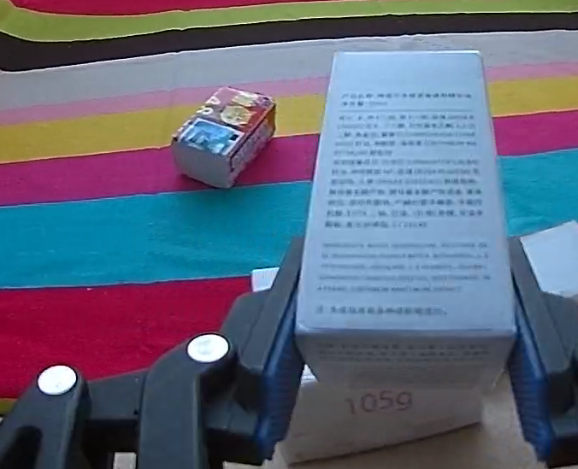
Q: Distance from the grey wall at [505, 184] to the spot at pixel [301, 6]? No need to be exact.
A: I don't see any grey wall in this image.
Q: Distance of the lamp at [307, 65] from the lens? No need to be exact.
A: I don't see a lamp.
Q: is the spot at pixel [24, 256] further away than 0.1 meters from cam
True or false?
A: true
Q: Point to the tall grey box.
A: [405, 196]
Q: Along the viewing direction, how far away is the spot at pixel [564, 436]? No need to be exact.
A: It's roughly 0.07 meters from the lens.
